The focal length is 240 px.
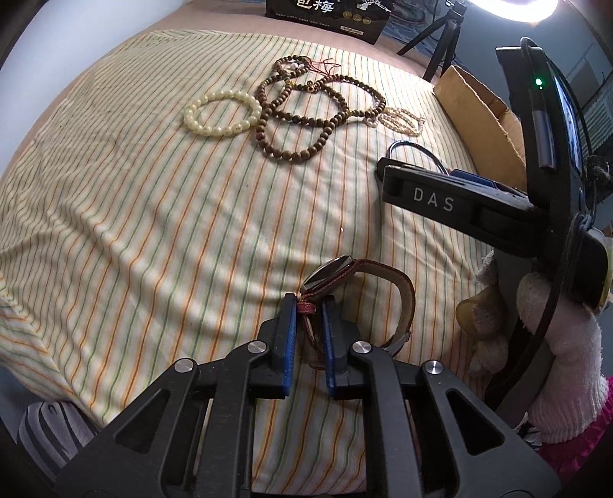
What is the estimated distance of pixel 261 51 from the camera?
210 mm

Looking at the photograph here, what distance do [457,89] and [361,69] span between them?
13.0cm

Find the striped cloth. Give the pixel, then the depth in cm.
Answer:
[153, 230], 11.3 cm

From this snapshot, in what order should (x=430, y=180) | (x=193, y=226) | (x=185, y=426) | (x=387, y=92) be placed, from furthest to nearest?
(x=387, y=92) > (x=193, y=226) > (x=430, y=180) > (x=185, y=426)

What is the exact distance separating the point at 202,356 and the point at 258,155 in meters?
0.125

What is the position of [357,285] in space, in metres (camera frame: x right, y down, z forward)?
(0.028, 0.025, 0.130)

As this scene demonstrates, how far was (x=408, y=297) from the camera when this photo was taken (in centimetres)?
11.1

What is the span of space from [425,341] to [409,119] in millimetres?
215

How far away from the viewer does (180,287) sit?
106 mm

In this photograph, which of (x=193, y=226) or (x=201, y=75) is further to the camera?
(x=201, y=75)

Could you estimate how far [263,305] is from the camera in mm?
115

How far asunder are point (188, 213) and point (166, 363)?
0.082 metres

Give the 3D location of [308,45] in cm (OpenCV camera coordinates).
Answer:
(0.2, -26.7, 24.0)

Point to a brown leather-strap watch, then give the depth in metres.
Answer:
[331, 274], 0.117 metres

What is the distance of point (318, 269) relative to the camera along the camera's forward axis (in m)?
0.124

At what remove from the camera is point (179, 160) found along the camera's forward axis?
0.433ft

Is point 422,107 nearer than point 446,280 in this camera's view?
No

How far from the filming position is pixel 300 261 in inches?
5.05

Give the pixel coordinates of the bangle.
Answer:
(413,144)

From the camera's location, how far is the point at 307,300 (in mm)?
115
